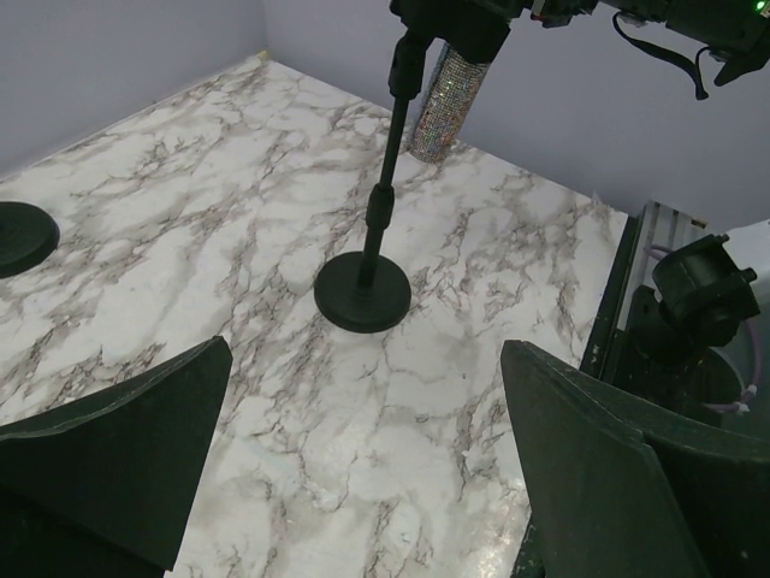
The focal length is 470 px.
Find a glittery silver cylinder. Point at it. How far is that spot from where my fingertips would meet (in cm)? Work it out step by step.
Where the fingertips would meet: pixel (367, 354), depth ≈ 14.9 cm
Glittery silver cylinder: pixel (455, 81), depth ≈ 35.0 cm
Ahead = object depth − fingertip depth = 35.0 − 14.9 = 20.1 cm
Right of the fingertips ≈ 5.7 cm
Down from the fingertips ≈ -17.8 cm
Straight-line distance = √(ahead² + right² + down²) = √(20.1² + 5.7² + (-17.8)²) = 27.4 cm
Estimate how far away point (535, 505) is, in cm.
11.8
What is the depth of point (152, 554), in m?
0.100
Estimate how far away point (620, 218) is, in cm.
71.5
